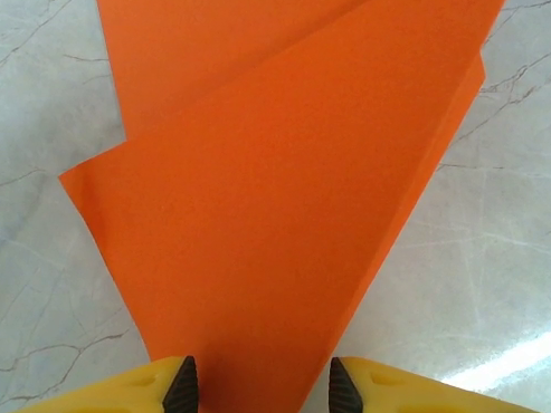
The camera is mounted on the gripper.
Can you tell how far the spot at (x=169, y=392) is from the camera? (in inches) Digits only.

2.8

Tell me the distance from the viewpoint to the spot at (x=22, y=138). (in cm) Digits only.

11.8

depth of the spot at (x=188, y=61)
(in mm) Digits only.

118

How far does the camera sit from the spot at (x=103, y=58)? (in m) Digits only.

0.121

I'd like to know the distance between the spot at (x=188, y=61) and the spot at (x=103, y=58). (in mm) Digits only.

25

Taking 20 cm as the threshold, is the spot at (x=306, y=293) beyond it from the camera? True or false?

false

